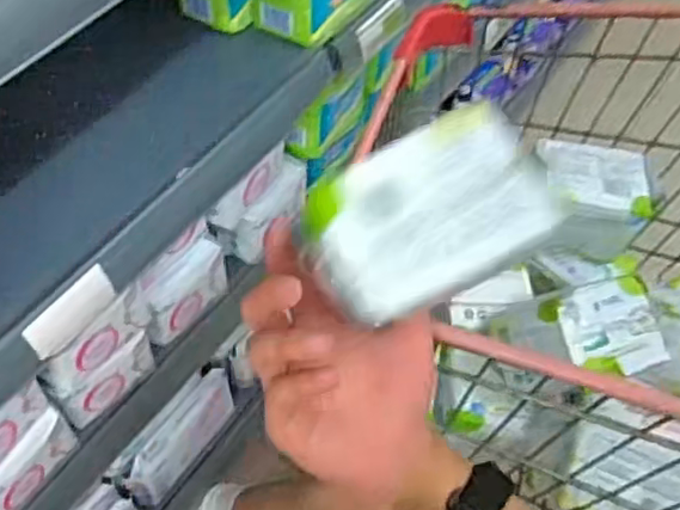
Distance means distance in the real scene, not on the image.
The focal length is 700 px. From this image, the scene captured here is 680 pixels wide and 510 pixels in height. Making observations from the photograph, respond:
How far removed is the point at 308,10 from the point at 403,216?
36.6 cm

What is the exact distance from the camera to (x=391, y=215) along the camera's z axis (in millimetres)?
363

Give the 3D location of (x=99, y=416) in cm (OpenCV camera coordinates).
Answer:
(-24.7, 16.7, 69.9)

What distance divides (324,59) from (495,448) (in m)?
0.399

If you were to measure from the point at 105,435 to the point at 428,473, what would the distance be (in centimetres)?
42.6

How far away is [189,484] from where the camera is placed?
91.8 cm

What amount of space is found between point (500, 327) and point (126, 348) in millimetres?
349

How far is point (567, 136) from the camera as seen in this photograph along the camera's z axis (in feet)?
2.495

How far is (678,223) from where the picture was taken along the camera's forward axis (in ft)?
2.671

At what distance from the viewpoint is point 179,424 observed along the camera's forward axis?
86.9cm

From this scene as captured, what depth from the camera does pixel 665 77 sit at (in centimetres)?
70.4

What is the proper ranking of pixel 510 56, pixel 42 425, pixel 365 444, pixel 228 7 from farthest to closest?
pixel 510 56
pixel 228 7
pixel 42 425
pixel 365 444

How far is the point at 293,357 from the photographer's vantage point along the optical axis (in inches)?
14.24

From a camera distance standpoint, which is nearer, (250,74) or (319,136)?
(250,74)

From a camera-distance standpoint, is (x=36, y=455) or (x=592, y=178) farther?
(x=592, y=178)

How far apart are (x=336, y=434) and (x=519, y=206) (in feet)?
0.524

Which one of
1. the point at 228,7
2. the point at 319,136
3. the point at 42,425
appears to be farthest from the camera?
the point at 319,136

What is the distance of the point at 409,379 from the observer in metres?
0.442

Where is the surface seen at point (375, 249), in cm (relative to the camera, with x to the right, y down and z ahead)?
(1.6, -0.3, 36.4)

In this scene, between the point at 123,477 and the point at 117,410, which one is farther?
the point at 123,477

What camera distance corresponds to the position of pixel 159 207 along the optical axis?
58.1cm

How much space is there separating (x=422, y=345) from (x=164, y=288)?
344 mm

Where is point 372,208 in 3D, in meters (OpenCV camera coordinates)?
(0.015, -0.024, 0.365)
